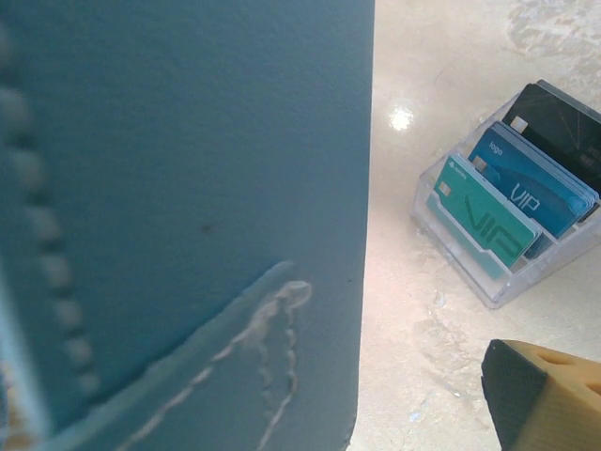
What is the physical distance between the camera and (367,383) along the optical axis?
28.7cm

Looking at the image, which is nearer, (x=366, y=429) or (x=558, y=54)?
(x=366, y=429)

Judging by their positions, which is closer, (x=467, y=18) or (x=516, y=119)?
(x=516, y=119)

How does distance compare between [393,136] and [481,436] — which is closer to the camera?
[481,436]

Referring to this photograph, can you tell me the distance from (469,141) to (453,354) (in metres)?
0.161

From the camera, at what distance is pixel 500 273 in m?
0.246

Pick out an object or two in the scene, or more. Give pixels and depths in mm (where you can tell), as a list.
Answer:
- teal-green plastic card (481, 224): 271 mm
- blue plastic card (531, 183): 249 mm
- small clear plastic tray (488, 282)

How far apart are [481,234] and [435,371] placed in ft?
0.351

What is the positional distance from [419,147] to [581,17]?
19.0 cm

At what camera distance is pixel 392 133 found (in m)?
0.379

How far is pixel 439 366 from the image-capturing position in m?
0.272

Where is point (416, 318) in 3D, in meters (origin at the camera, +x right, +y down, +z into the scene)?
(0.094, 0.075, 0.293)

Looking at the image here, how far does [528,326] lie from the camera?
0.850 ft

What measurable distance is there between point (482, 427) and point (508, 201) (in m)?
0.153

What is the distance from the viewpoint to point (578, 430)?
6.4 centimetres

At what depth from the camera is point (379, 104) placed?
402mm

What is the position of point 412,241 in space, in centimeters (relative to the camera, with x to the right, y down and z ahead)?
(10.0, 1.5, 32.1)

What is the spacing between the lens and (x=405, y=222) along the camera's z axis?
33.2cm
